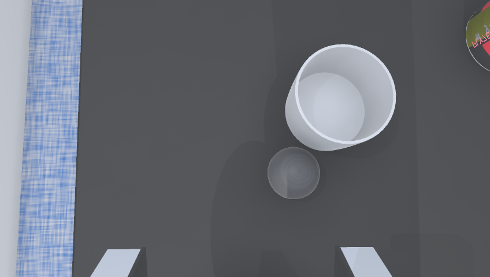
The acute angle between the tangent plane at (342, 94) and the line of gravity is 90 deg.
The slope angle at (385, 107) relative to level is 88 deg.
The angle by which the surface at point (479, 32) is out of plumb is 0 deg.
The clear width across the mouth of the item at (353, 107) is 3in.
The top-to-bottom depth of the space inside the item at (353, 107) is 2in.
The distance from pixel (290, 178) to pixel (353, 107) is 4in.
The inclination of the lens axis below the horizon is 80 deg.
